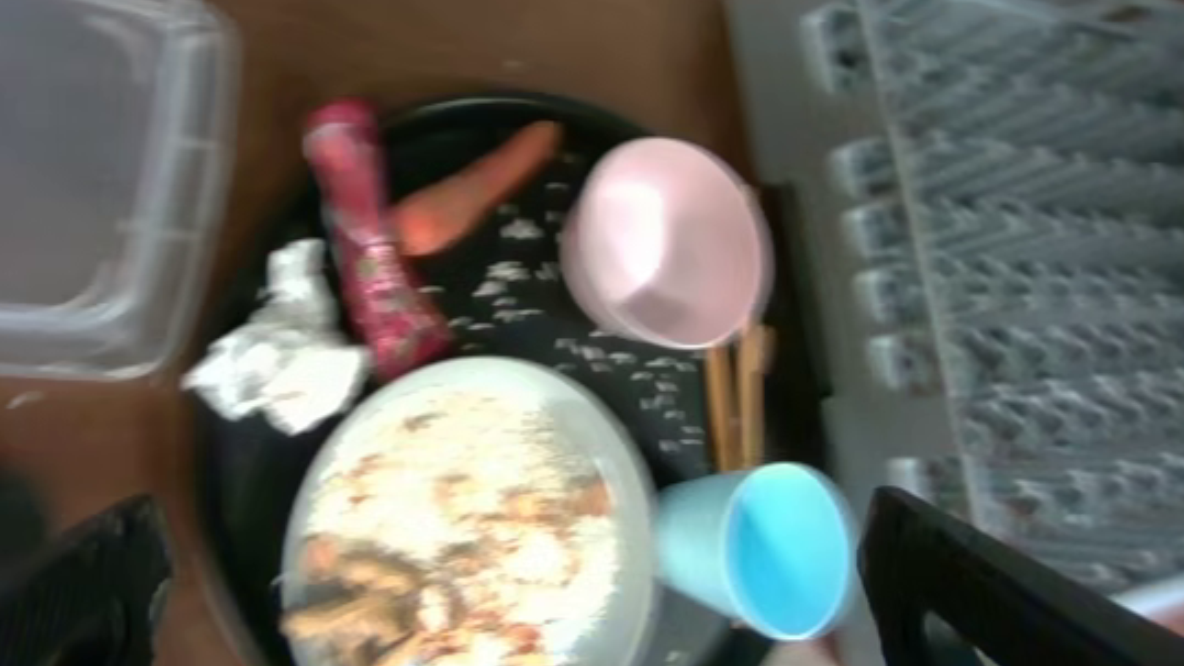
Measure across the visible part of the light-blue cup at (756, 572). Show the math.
Actual size ~ 7.2 cm
Edges: (756, 469), (756, 629)
Size in pixels = 629 - 469 = 160 px
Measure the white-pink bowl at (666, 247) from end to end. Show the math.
Actual size ~ 11.6 cm
Edges: (645, 339), (697, 146)
Size in pixels = sqrt((697 - 645)**2 + (339 - 146)**2) = 200 px
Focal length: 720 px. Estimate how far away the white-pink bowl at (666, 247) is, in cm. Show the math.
Distance from the camera = focal length * actual size / size in pixels = 720 * 11.6 / 200 = 41.8 cm
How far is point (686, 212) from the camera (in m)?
0.440
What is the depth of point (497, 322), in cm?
38.9
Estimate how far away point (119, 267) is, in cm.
32.0
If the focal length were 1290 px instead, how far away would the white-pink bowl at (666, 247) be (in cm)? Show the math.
Distance from the camera = focal length * actual size / size in pixels = 1290 * 11.6 / 200 = 74.8 cm
